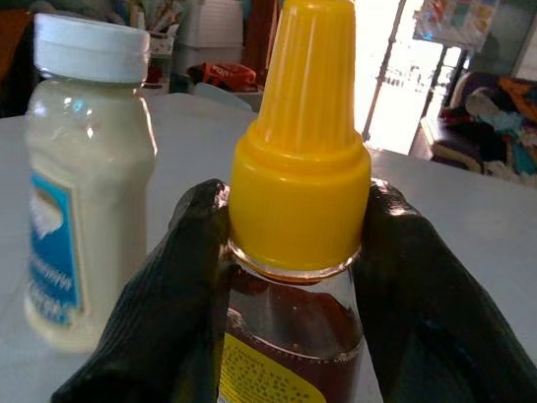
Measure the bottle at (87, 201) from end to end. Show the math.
Physical size ≈ 13.4 cm
Opposite edges: (80, 351), (97, 22)
Size in the image = √((97 − 80)² + (351 − 22)²) = 329 px
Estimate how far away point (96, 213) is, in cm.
14.9
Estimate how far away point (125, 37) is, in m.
0.141
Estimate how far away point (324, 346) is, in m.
0.085
